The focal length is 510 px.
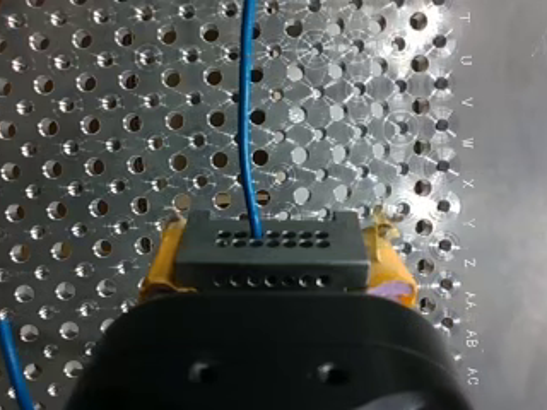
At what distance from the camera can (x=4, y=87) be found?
0.809 ft

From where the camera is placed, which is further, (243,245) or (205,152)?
(205,152)

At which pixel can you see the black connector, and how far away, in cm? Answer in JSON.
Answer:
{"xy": [267, 251], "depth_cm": 11.1}

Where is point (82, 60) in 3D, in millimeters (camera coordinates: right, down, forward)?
(-91, -69, 245)

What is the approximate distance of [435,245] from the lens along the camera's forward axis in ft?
0.852

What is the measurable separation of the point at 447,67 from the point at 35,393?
26.2 centimetres

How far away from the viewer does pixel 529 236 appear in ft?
0.857

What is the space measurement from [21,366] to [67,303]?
4.0cm

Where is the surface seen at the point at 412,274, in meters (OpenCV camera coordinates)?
(0.071, 0.035, 0.260)

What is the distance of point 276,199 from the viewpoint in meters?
0.254

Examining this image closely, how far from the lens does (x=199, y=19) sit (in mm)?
245

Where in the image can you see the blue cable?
(247,111)

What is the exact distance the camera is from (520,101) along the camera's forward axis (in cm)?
25.5

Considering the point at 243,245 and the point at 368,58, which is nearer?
the point at 243,245

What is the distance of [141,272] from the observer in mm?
254

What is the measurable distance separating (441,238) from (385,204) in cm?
3.4

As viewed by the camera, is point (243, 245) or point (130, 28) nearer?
point (243, 245)

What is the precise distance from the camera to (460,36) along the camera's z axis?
0.252 meters

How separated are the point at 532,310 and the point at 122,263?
210 mm
